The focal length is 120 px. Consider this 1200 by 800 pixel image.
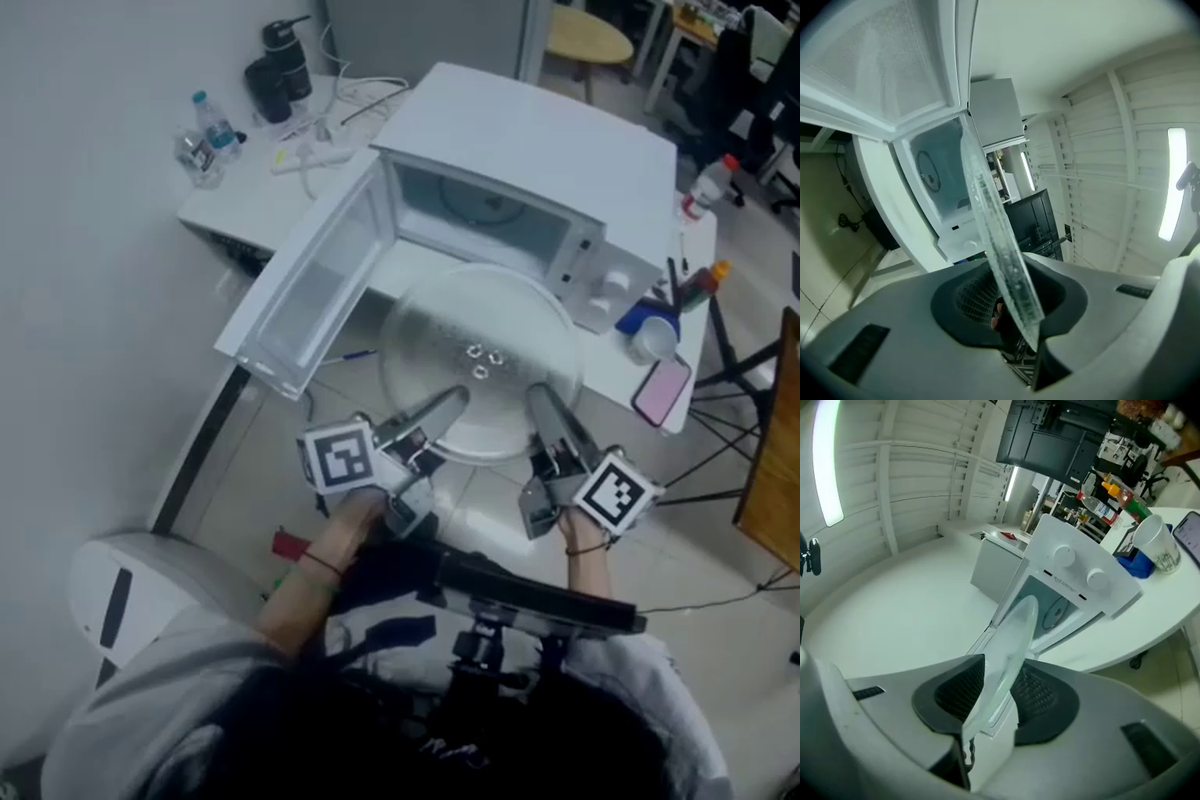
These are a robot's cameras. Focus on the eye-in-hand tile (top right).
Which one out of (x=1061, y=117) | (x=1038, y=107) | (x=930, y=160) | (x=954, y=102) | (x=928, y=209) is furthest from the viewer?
(x=1061, y=117)

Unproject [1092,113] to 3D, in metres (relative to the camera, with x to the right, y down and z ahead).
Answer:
(1.346, -1.281, 1.204)

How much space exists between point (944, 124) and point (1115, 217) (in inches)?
98.72

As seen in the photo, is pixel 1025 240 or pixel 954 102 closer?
pixel 954 102

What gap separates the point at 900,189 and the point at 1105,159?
2.254 meters

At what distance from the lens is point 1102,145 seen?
4.309 feet

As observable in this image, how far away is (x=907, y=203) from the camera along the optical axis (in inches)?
11.59

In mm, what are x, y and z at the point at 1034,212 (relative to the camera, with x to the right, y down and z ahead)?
(381, 134, 1258)

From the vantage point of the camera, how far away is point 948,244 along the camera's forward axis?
35.8 centimetres

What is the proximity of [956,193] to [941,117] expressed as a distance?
1.159 feet

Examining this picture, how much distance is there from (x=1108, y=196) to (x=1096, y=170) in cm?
48.7

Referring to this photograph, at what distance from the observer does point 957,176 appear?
21.16 inches

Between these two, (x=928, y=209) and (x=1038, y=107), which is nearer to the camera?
(x=928, y=209)

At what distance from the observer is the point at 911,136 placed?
27.5cm

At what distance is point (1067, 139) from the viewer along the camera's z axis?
1917 mm

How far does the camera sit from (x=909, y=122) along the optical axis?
0.218 m

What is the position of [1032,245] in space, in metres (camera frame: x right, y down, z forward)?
(0.361, 0.518, 1.253)

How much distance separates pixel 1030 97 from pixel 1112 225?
2.474 metres

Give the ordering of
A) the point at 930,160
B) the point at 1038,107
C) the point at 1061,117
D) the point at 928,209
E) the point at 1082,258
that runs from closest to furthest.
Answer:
1. the point at 928,209
2. the point at 930,160
3. the point at 1038,107
4. the point at 1061,117
5. the point at 1082,258

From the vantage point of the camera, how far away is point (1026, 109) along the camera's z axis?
129.7 centimetres

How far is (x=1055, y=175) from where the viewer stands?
256.4 centimetres

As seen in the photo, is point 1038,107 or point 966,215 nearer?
point 966,215

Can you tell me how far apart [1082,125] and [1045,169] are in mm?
1491
